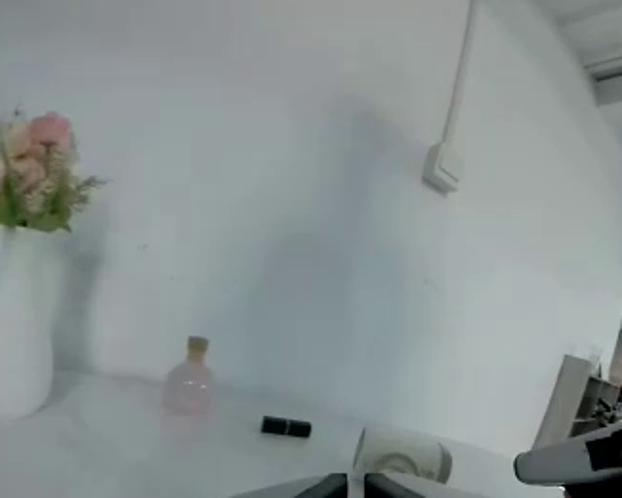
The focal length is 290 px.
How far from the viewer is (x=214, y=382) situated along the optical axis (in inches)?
18.42

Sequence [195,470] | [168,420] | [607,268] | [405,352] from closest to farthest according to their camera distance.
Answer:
[195,470] → [168,420] → [405,352] → [607,268]

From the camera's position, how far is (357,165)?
23.46 inches

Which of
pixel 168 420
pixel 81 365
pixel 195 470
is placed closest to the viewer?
pixel 195 470

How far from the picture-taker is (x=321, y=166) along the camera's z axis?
0.568m

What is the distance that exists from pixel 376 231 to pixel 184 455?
516 millimetres

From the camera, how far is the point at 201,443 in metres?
0.287

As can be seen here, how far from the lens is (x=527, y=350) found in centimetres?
80.0

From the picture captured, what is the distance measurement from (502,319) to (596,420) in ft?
3.239

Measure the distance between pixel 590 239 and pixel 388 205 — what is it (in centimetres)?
120.6

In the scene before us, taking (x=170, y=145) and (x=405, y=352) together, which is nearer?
(x=170, y=145)

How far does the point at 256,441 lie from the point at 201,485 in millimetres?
118

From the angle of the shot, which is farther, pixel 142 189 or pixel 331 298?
pixel 331 298

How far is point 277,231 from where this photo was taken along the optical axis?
531mm

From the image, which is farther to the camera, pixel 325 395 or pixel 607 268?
pixel 607 268

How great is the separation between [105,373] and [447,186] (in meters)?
0.780

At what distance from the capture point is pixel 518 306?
0.777m

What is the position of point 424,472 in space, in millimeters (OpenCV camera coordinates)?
(127, 249, 244)

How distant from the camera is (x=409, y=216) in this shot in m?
0.634

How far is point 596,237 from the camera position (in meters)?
1.067

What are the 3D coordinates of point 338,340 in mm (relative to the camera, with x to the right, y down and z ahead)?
(54, 182, 556)

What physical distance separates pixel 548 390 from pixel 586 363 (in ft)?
0.686

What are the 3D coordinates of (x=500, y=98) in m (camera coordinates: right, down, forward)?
(0.560, -0.506, 0.790)
